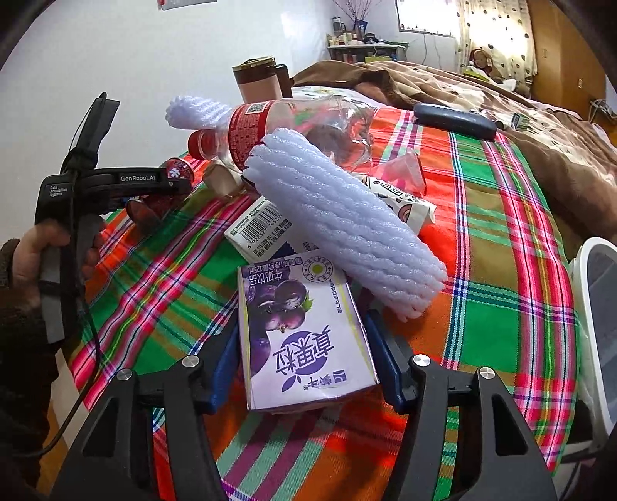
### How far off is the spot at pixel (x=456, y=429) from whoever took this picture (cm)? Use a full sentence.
The z-distance from the camera to the spot at pixel (x=456, y=429) is 7.5 cm.

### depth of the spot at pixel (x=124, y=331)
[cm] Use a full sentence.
Measured from the camera, the spot at pixel (x=124, y=331) is 14.4 cm away.

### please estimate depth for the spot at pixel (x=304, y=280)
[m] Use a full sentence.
Looking through the camera, the spot at pixel (x=304, y=280) is about 0.106 m away.

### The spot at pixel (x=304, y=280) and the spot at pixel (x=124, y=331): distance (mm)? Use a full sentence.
The spot at pixel (x=124, y=331) lies at a distance from the spot at pixel (x=304, y=280) of about 156 mm.

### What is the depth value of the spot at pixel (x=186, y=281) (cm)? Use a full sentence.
The z-distance from the camera to the spot at pixel (x=186, y=281) is 16.9 cm.

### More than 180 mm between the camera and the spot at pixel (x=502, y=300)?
Nope

